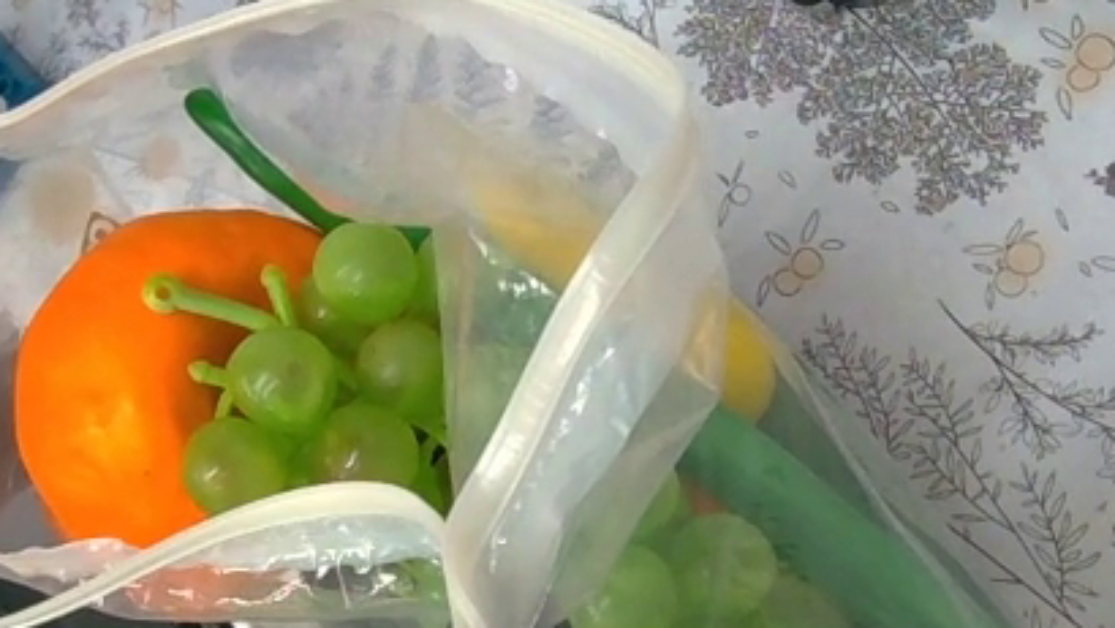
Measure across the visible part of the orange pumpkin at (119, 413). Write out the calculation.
True size ≈ 6.6 cm
Edges: (67, 537), (205, 212)
Size in the image = √((205 - 67)² + (537 - 212)²) = 353 px
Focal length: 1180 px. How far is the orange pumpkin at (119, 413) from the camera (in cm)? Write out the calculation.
Distance = focal length · true size / size in the image = 1180 · 6.6 / 353 = 22.1 cm
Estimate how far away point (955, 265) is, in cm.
33.6
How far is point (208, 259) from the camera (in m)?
0.216
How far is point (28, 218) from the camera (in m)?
0.226
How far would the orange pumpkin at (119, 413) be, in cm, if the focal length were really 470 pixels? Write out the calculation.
Distance = focal length · true size / size in the image = 470 · 6.6 / 353 = 8.8 cm
